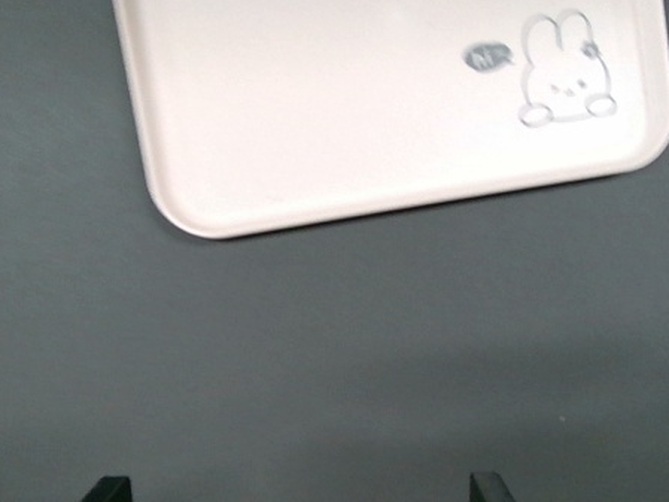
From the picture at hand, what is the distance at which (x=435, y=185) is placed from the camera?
345 millimetres

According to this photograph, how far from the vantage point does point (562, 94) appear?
1.148ft

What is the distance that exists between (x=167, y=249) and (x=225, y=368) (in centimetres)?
7.7

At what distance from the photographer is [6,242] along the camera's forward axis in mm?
329

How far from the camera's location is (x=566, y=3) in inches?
13.80

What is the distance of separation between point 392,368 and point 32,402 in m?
0.21

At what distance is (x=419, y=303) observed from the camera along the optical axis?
0.34m

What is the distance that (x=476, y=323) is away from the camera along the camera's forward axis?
34.7cm

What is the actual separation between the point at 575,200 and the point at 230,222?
8.19 inches

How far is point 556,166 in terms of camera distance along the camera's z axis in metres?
0.35

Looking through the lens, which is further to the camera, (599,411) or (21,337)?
(599,411)

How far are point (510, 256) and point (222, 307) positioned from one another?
0.17m

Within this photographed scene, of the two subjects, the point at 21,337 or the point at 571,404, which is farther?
the point at 571,404

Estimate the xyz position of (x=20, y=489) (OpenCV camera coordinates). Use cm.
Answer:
(-18.4, 14.0, 32.8)

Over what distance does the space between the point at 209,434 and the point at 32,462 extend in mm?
104

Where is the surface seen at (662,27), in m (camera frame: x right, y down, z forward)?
(0.197, -0.134, 0.354)

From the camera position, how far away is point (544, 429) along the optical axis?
1.148 ft

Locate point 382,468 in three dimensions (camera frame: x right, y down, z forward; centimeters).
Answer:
(2.9, 13.3, 34.3)

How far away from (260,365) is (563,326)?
187 millimetres

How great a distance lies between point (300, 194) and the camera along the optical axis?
1.113 ft
